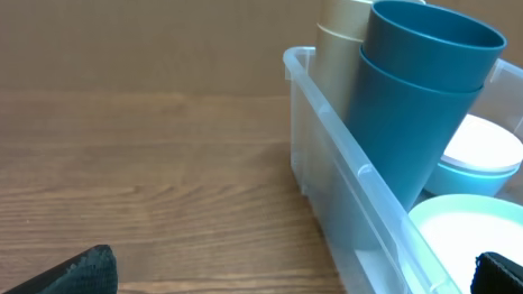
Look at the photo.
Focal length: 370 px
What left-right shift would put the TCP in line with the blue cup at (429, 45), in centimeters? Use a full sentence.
The left/right gap between the gripper fingers and the blue cup at (429, 45) measures 7.7 centimeters right.

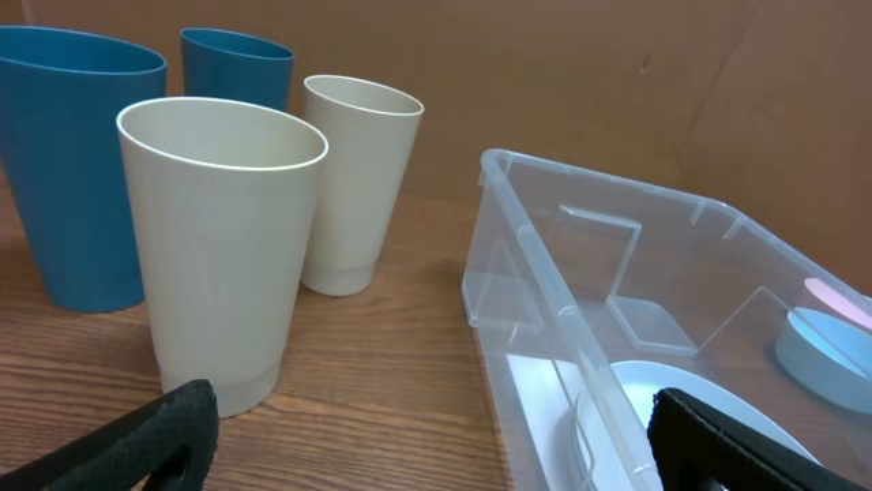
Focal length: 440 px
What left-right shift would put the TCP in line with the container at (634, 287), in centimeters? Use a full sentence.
The left/right gap between the gripper fingers and the container at (634, 287) measures 21.6 centimeters right.

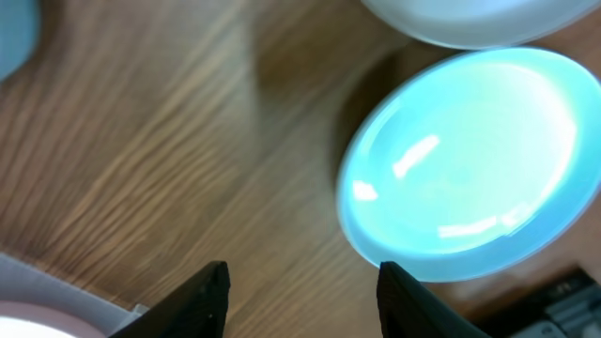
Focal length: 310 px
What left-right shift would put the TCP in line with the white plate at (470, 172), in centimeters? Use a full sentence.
The left/right gap between the gripper fingers and the white plate at (470, 172) measures 13.0 centimeters right.

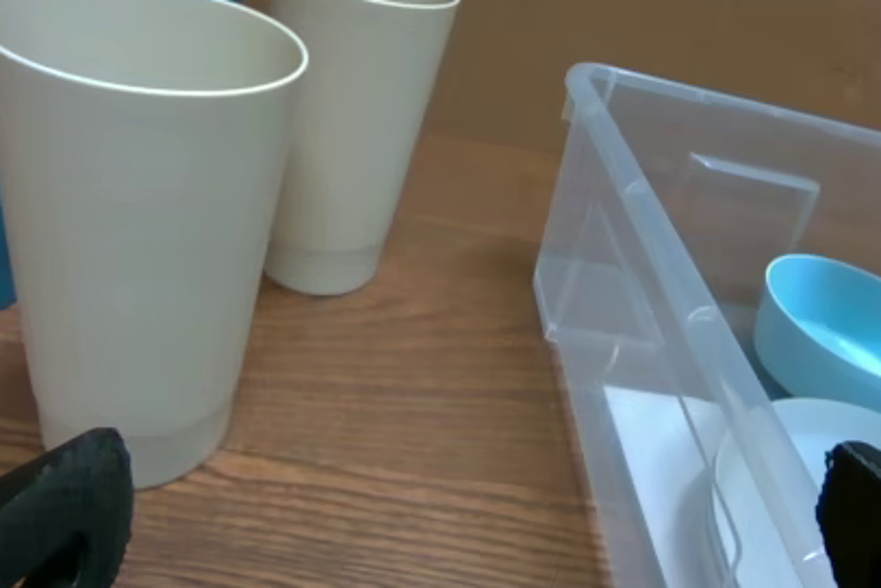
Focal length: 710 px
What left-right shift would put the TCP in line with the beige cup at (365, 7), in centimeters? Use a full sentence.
The left/right gap between the gripper fingers and the beige cup at (365, 7) measures 4.8 centimeters left.

